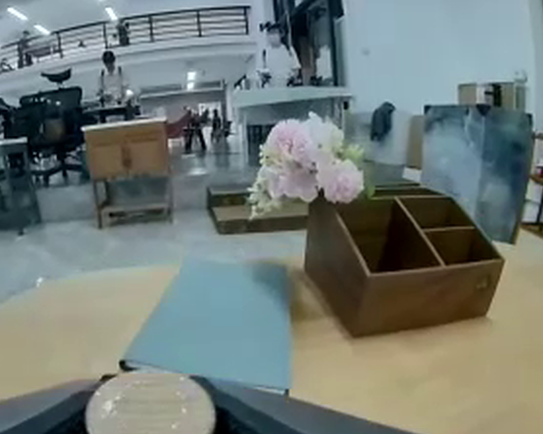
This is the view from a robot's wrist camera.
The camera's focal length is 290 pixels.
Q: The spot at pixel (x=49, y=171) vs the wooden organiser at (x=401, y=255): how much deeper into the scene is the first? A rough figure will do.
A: 1.9m
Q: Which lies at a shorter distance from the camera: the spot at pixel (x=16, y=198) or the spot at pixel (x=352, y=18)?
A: the spot at pixel (x=16, y=198)
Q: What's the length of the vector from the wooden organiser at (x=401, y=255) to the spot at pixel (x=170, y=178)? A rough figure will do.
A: 1.9m
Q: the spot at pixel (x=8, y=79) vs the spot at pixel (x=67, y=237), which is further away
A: the spot at pixel (x=8, y=79)
